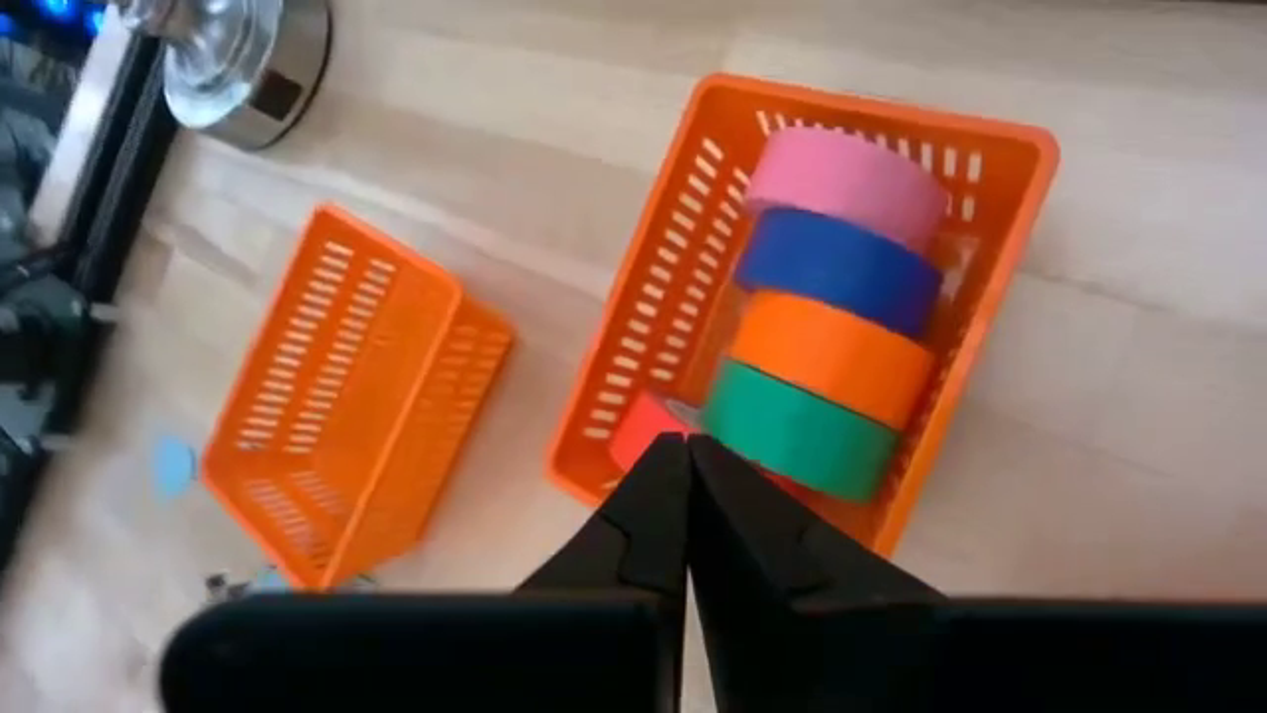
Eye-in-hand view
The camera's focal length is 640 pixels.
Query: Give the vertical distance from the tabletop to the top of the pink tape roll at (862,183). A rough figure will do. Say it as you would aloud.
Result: six centimetres
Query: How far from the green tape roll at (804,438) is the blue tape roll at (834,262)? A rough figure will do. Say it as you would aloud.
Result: five centimetres
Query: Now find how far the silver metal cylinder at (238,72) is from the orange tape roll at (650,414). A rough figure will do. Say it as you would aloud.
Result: thirty-seven centimetres
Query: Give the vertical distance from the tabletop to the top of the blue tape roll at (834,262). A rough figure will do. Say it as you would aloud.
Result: six centimetres
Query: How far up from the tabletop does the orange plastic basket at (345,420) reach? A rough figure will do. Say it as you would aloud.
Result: six centimetres
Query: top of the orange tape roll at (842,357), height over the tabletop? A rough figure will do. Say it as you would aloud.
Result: six centimetres
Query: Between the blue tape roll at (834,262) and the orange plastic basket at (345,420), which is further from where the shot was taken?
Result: the orange plastic basket
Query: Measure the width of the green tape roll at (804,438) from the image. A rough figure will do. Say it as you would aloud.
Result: two centimetres
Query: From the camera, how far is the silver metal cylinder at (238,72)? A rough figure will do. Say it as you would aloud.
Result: thirty-nine centimetres
